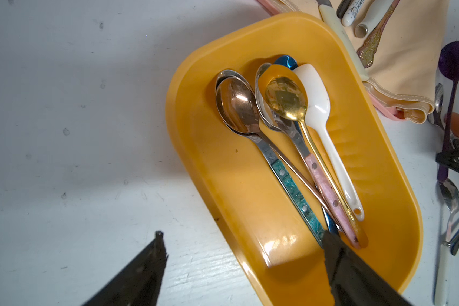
- Hand cam up/down from the tool axis for the purple spoon seen at x=455, y=58: up
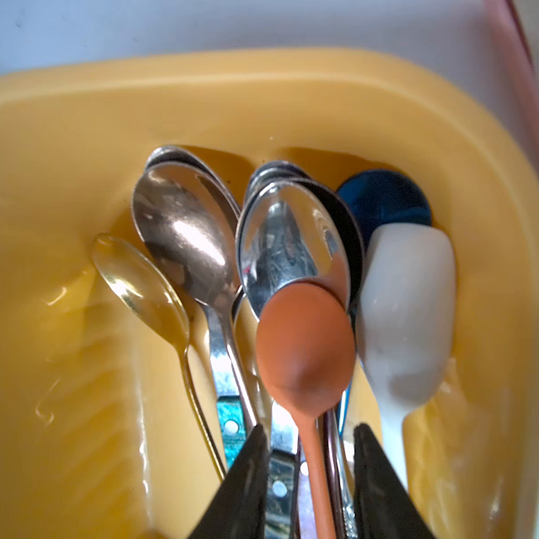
- Hand cam up/down from the tool axis for the shallow yellow plastic storage box seen at x=14, y=187: up
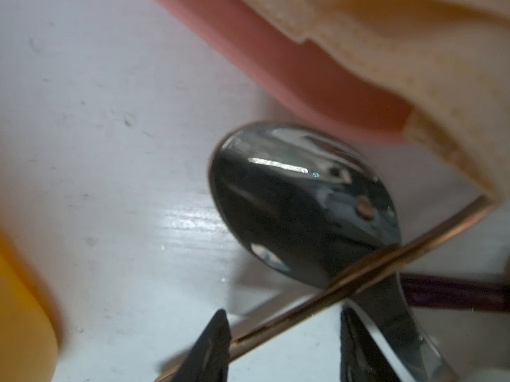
- Hand cam up/down from the tool axis for the glossy spoon seen at x=295, y=200: up
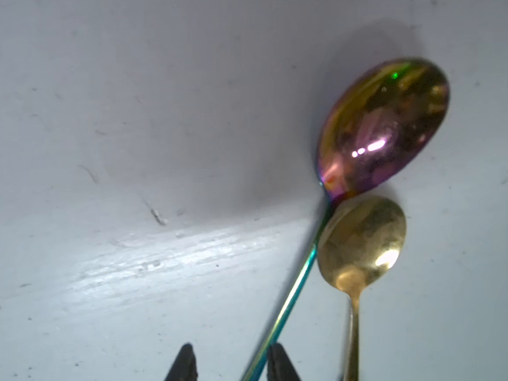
- Hand cam up/down from the tool axis for the gold spoon seen at x=363, y=240: up
